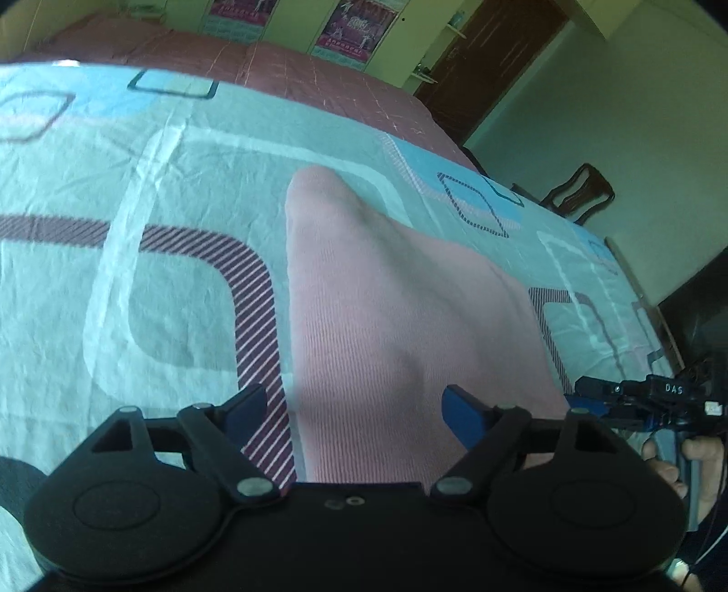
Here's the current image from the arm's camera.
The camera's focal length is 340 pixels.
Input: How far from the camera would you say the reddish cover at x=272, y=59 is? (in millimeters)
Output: About 1077 millimeters.
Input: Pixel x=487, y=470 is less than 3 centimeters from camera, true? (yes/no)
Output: No
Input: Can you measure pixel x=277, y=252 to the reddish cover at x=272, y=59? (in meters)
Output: That's roughly 1.330 meters.
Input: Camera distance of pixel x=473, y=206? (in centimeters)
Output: 44.7 centimeters from the camera.
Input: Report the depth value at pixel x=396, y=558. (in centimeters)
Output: Close to 4.3 centimeters.
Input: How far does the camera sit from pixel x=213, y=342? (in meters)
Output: 0.169 meters or so.
